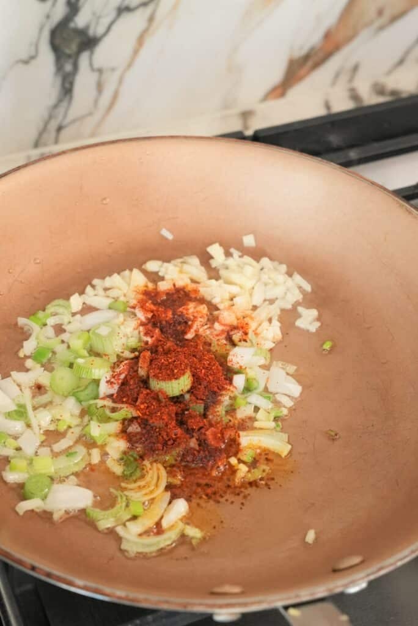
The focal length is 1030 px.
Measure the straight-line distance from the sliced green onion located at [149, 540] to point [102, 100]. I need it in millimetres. 301 millimetres
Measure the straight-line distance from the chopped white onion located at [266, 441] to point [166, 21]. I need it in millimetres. 270 millimetres
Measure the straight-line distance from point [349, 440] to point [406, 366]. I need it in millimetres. 51 millimetres
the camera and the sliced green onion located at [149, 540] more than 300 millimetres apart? yes
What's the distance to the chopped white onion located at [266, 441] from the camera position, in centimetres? 46.6 centimetres
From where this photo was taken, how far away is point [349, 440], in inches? 18.6 inches
